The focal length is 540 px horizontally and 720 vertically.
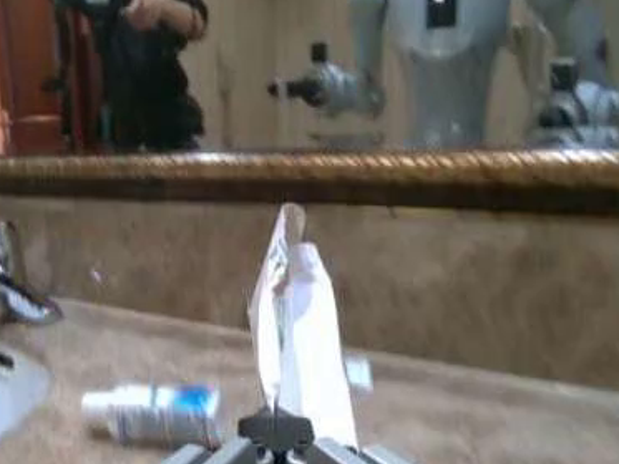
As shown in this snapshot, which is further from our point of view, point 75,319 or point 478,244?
point 75,319

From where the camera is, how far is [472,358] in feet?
1.946

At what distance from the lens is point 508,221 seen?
565 mm

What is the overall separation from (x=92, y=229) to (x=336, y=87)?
0.757m

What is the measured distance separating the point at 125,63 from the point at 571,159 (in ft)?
5.053

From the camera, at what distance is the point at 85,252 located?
0.801 metres

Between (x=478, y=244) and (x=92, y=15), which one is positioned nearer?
(x=478, y=244)

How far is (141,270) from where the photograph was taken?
759 mm

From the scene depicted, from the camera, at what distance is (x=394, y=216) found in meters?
0.609

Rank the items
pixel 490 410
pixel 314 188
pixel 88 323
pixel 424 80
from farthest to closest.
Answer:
pixel 424 80 → pixel 88 323 → pixel 314 188 → pixel 490 410

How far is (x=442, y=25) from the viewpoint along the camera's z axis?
4.319ft

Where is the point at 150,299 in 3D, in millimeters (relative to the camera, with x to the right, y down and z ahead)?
(-230, 73, 759)

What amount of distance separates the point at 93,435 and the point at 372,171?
354 mm

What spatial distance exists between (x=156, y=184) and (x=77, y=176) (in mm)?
148

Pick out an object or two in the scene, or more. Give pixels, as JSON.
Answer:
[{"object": "flat white packet", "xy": [294, 328]}]

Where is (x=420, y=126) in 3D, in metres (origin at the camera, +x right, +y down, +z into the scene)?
(0.269, -0.192, 1.375)

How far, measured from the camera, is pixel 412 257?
60.5cm

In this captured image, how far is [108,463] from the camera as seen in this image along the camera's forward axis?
1.498 ft
